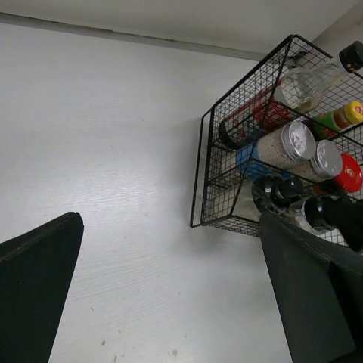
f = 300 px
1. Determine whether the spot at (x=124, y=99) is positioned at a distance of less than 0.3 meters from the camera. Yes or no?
No
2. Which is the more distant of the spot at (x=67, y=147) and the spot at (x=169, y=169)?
spot at (x=169, y=169)
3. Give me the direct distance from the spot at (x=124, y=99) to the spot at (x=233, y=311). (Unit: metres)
0.405
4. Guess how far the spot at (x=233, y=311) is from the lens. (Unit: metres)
0.492
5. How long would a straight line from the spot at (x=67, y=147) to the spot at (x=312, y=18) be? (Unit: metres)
0.596
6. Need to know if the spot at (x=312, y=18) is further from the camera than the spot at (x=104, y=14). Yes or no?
Yes
